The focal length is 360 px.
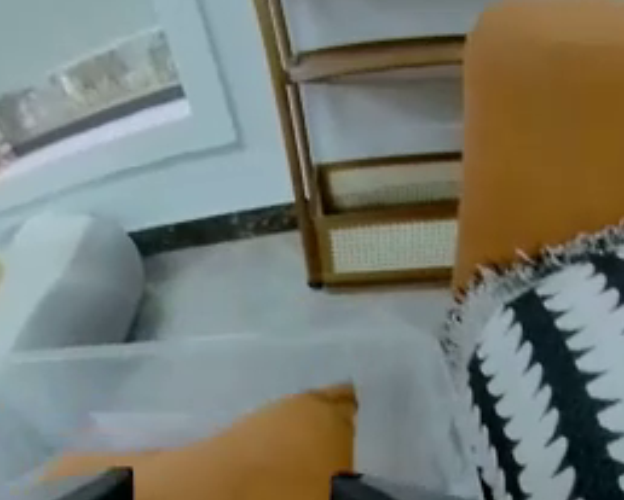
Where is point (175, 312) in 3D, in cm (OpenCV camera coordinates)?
(-32.8, 15.2, 83.0)

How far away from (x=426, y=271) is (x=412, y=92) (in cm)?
41.7

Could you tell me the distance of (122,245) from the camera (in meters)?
0.77

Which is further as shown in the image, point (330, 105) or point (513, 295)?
point (330, 105)

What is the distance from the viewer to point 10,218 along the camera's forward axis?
961 mm

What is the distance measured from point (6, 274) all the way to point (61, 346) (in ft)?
0.82

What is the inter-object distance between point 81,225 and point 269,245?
491 mm

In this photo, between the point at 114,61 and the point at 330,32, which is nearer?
the point at 330,32

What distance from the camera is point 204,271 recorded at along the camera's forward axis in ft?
3.11

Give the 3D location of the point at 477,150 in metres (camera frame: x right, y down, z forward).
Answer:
(0.130, -0.077, 0.283)

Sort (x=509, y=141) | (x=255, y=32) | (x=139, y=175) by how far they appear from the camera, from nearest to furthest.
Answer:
(x=509, y=141) → (x=255, y=32) → (x=139, y=175)

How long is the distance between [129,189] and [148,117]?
0.719 ft

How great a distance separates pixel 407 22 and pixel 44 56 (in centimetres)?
98.4

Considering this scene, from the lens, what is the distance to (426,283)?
79.1 cm

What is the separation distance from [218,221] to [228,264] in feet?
0.48

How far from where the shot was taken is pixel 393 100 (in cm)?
85.8

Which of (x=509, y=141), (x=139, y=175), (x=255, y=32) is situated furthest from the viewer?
(x=139, y=175)

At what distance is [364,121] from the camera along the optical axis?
0.89 metres

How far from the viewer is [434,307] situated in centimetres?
75.8

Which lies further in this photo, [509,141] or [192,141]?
[192,141]

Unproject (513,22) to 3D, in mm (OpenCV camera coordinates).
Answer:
(139, -150, 221)

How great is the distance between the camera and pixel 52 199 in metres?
0.94

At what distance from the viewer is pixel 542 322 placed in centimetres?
24.4
